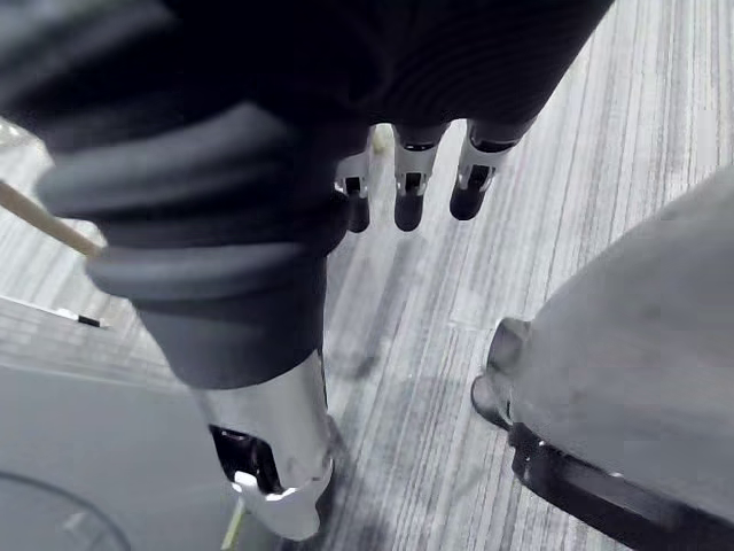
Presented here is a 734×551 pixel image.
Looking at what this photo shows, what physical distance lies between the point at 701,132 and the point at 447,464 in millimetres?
595

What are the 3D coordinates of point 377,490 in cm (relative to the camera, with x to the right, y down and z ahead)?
(2.4, 26.6, 45.3)

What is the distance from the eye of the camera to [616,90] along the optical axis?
0.561 metres

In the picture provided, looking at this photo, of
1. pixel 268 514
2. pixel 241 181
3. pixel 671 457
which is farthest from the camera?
pixel 671 457

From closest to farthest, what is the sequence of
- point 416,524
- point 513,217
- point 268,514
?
point 268,514 → point 416,524 → point 513,217

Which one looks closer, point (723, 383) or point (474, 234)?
point (723, 383)

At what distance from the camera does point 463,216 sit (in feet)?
0.539

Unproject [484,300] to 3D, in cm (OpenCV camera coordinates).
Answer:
(18.2, 1.7, 50.1)

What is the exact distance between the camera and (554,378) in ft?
0.407

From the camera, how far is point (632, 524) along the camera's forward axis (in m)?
0.109

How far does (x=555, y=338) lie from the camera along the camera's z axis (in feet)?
0.403

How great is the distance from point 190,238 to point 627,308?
0.356 ft

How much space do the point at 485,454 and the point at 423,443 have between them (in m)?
0.077

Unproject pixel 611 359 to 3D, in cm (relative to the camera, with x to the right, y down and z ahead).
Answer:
(7.5, 2.1, 10.2)

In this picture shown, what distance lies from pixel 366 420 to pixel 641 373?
0.433 m

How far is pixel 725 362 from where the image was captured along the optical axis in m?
0.079

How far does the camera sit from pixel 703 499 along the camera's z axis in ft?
0.300

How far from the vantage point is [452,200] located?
161 millimetres

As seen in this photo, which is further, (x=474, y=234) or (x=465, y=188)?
(x=474, y=234)

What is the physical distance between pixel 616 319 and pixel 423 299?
0.434 m

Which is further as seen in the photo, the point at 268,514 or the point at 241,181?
the point at 268,514

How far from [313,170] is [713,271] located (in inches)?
3.49

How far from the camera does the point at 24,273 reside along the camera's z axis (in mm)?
930
